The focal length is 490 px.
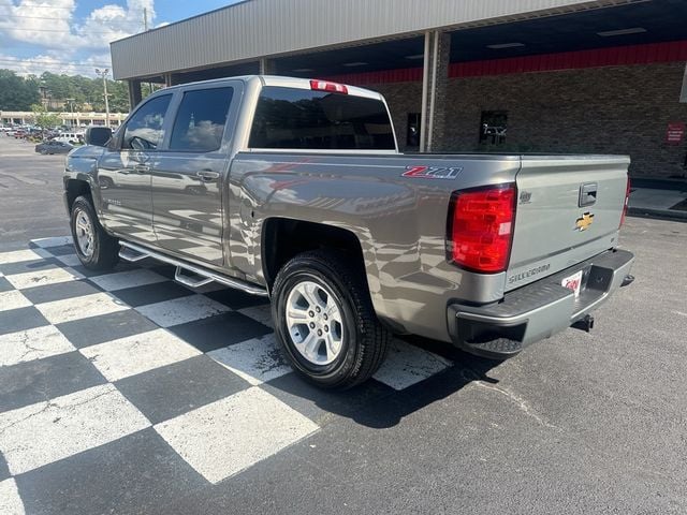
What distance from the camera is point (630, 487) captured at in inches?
91.1

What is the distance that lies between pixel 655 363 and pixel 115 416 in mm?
3697

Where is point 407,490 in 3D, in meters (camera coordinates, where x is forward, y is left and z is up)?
(2.28, -0.30, -1.09)

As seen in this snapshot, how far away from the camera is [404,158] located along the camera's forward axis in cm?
252

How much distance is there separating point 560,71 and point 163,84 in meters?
24.1

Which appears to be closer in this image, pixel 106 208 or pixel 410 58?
pixel 106 208

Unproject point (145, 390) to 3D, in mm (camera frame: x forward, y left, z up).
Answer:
(3133, 1265, -847)

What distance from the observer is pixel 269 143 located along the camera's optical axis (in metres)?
3.69

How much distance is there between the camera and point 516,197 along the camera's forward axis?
2311 millimetres

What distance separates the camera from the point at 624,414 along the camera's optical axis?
294cm

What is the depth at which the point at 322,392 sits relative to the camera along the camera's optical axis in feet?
10.3

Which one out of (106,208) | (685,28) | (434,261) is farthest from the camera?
(685,28)

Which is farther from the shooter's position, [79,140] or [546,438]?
[79,140]

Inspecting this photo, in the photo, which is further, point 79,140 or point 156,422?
point 79,140

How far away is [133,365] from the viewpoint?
3.46m

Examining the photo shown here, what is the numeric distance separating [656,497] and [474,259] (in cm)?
137

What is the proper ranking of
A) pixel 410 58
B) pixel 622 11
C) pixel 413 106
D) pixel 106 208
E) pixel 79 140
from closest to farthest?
1. pixel 106 208
2. pixel 622 11
3. pixel 410 58
4. pixel 413 106
5. pixel 79 140

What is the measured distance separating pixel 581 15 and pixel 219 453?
13454 mm

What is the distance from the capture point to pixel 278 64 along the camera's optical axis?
21312mm

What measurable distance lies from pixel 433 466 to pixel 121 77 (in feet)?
105

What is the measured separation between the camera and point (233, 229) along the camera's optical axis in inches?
139

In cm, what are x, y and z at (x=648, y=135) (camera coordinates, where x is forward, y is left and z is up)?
(1717, -1070, 427)

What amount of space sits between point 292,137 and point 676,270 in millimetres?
5232
